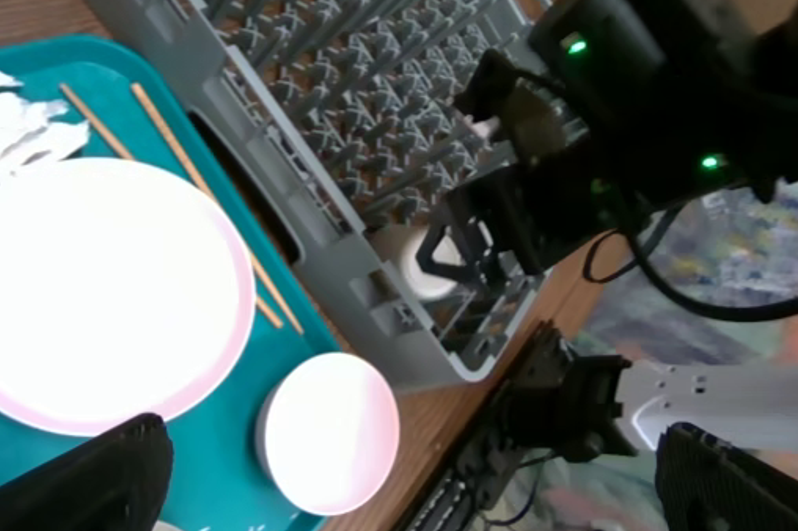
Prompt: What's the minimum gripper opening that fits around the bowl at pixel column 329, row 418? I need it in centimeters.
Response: Roughly 11.7 cm

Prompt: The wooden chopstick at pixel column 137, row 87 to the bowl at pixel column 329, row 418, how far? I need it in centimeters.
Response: Roughly 30.0 cm

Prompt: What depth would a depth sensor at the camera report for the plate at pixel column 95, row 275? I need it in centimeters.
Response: Roughly 35.0 cm

